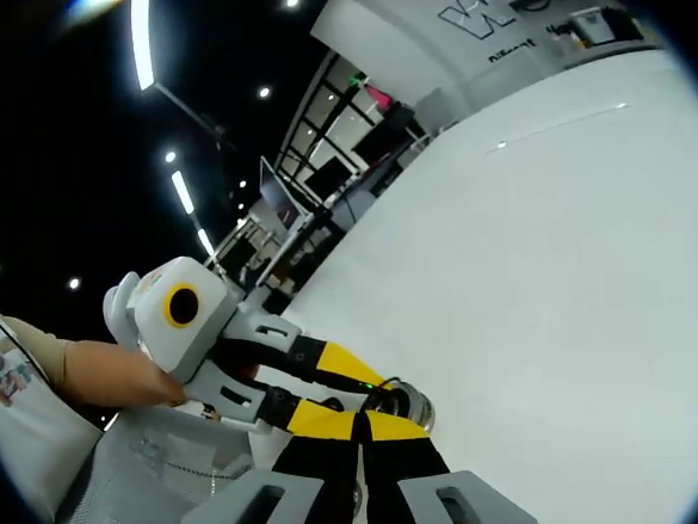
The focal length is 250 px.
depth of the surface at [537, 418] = 7.4 centimeters.
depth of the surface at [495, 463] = 7.2 centimeters.
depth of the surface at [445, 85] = 165.5 centimeters.
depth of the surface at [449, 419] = 11.3 centimeters.
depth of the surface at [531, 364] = 9.8 centimeters.
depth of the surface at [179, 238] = 338.8 centimeters.
